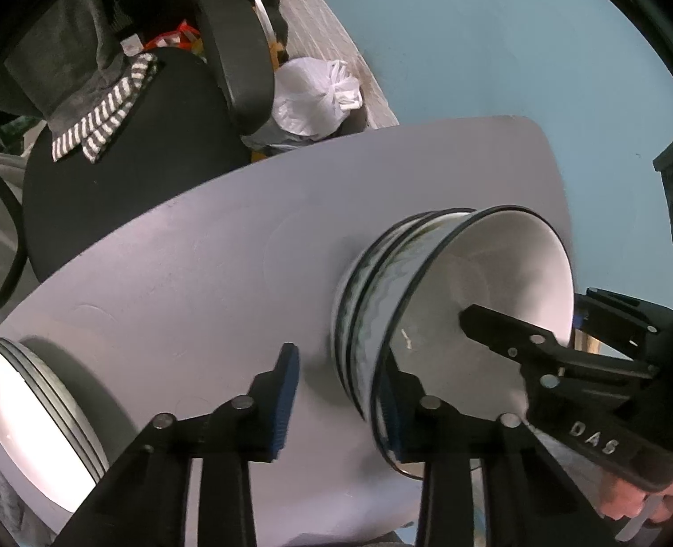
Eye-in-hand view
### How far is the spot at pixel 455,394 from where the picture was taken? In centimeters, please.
13.2cm.

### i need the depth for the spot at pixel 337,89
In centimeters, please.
50.0cm.

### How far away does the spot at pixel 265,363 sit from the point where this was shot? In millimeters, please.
129mm.

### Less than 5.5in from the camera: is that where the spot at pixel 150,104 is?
No.

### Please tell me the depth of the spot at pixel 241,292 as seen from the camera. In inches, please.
5.0in.

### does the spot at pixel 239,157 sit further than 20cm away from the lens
Yes.

